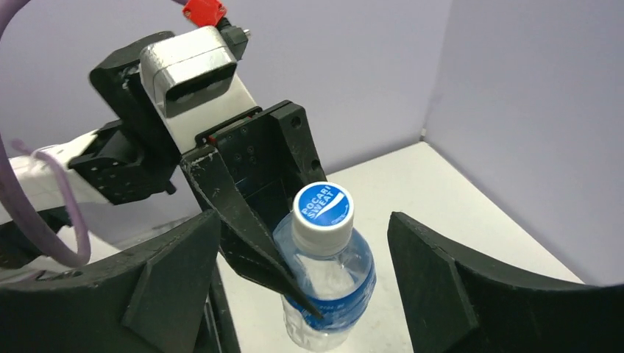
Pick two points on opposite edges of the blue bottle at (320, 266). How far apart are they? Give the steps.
Real size ≈ 4.7 cm
Endpoints: (292, 270), (372, 259)
Size in pixels = √((372 − 292)² + (270 − 259)²) = 81 px
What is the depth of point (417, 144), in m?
1.009
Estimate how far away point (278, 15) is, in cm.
60.9
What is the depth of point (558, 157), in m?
0.635
